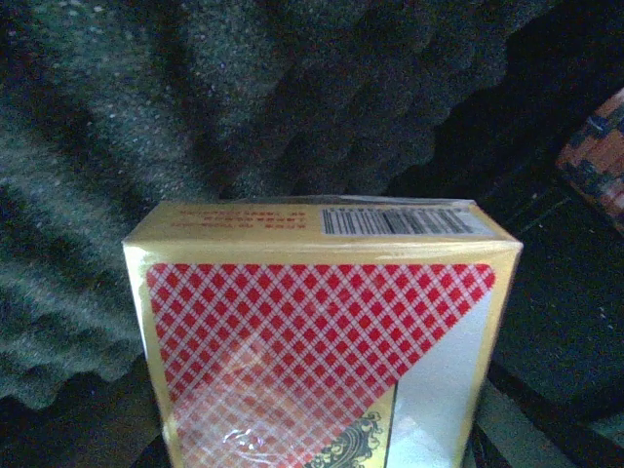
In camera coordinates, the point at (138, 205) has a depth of 8.1 centimeters.
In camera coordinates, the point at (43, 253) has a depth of 7.9 centimeters.
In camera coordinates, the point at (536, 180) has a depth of 13.0 centimeters.
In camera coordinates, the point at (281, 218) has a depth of 6.7 centimeters.
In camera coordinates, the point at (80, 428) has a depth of 5.5 centimeters.
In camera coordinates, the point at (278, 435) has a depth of 6.2 centimeters.
